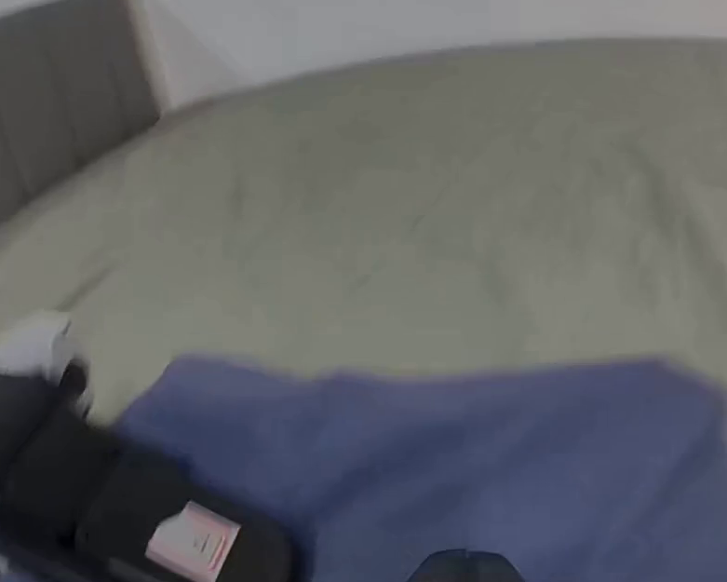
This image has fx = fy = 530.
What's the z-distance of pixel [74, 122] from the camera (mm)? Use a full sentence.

From the viewpoint of this photo, pixel [74, 122] is 975 millimetres away.

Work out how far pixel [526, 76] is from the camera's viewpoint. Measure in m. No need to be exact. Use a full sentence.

The z-distance from the camera to pixel [526, 76] is 0.67 metres.

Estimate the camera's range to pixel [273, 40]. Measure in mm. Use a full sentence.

Pixel [273, 40] lies at roughly 1141 millimetres from the camera.

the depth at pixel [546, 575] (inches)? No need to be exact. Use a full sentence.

In this image, the depth of pixel [546, 575] is roughly 5 inches.

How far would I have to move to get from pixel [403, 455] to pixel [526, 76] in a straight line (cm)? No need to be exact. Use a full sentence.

From pixel [403, 455] to pixel [526, 76] it is 64 centimetres.

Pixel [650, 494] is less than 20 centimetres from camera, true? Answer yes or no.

yes

